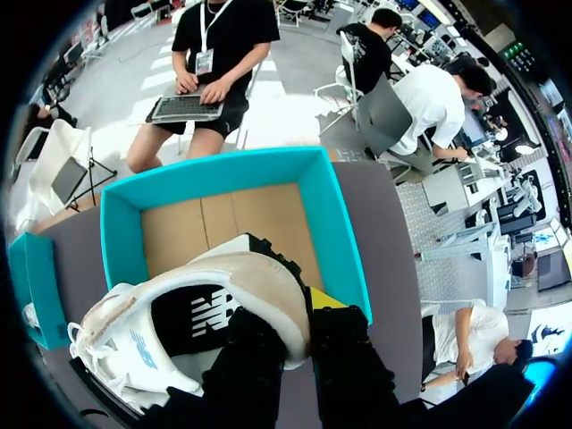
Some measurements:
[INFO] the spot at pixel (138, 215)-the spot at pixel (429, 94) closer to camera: The spot at pixel (138, 215)
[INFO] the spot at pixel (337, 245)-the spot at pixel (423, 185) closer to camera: The spot at pixel (337, 245)
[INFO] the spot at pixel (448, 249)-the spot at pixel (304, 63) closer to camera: The spot at pixel (448, 249)
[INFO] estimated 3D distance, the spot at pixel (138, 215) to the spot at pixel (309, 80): 206.5 cm
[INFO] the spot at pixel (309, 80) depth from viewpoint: 163.1 cm
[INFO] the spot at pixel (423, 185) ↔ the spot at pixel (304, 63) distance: 204.4 cm
